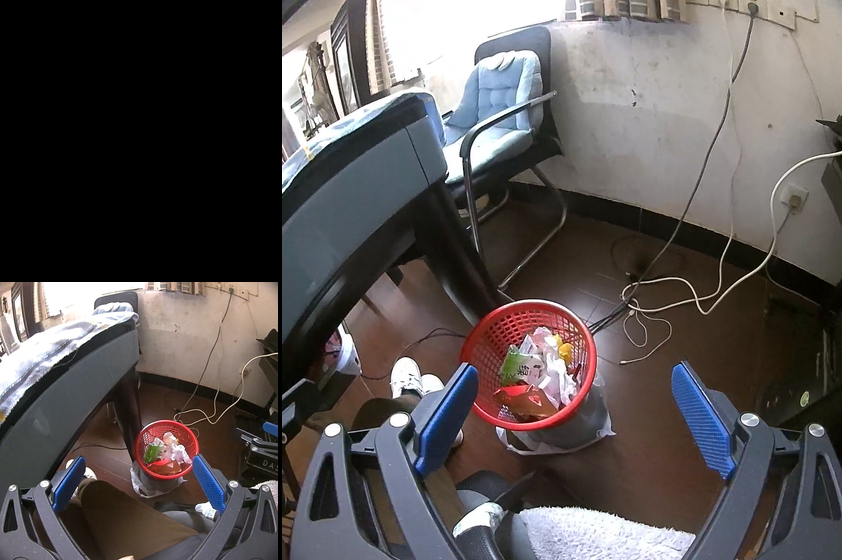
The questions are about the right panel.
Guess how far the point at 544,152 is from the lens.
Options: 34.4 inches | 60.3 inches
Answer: 34.4 inches
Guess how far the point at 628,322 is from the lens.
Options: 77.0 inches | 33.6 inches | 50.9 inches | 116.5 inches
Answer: 33.6 inches
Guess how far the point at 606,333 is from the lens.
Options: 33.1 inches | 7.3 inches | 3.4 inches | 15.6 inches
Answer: 33.1 inches
